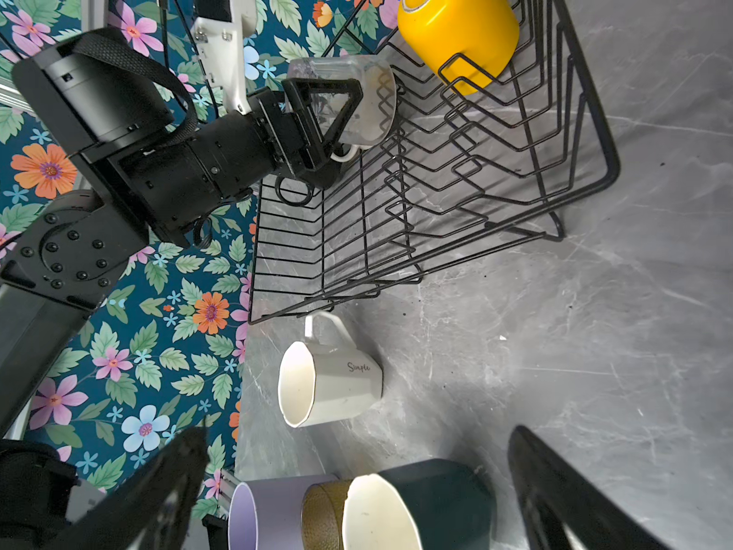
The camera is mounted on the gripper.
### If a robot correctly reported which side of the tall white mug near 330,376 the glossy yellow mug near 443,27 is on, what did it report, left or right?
right

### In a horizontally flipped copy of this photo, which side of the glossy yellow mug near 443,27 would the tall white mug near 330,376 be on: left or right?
right

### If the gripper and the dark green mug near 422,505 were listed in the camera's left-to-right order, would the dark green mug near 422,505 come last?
yes

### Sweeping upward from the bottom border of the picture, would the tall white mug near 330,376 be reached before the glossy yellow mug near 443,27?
yes

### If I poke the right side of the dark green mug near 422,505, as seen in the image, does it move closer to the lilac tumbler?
yes

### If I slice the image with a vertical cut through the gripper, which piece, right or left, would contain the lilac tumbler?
left

